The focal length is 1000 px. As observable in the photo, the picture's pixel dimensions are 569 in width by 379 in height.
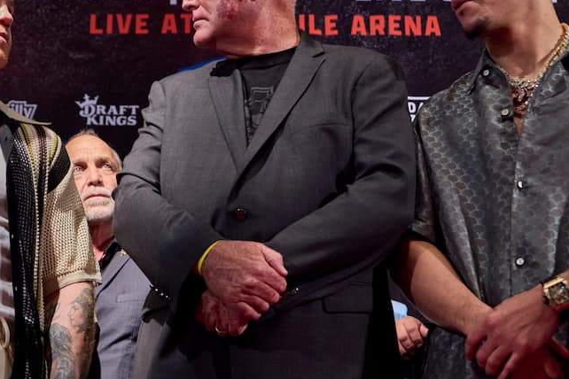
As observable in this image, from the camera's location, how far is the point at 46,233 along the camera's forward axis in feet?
7.26

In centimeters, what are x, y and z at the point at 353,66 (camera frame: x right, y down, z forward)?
(15, -27, 225)

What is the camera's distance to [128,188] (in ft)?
7.09

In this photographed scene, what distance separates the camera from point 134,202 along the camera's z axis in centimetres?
211

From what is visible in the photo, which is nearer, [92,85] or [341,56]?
[341,56]

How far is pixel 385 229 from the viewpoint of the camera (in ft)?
6.66

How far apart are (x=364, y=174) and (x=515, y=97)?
0.44 meters

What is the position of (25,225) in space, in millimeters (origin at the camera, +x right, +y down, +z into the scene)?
(-554, 77, 2134)

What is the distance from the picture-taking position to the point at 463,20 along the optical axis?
2425 mm

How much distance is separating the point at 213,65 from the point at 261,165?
0.38 m

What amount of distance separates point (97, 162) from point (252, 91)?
1771 millimetres

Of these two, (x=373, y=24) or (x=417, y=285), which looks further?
(x=373, y=24)

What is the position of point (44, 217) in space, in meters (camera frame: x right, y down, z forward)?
(-0.53, 0.06, 2.21)

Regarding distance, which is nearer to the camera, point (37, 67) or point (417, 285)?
point (417, 285)

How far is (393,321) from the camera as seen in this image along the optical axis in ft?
6.84

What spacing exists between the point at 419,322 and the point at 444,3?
180cm

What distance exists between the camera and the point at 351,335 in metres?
1.99

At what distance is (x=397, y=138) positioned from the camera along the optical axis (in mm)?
2130

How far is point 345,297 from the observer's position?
201 centimetres

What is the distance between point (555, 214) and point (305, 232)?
0.53m

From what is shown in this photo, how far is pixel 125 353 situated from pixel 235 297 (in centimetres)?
145
